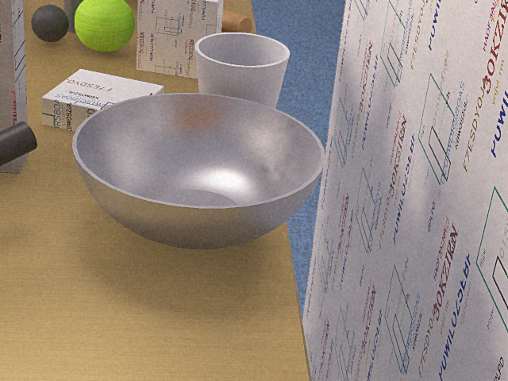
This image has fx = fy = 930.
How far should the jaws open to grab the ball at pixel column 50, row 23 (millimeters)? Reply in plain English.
39 millimetres or so.
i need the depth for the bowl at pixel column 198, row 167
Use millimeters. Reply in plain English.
756 millimetres, roughly.
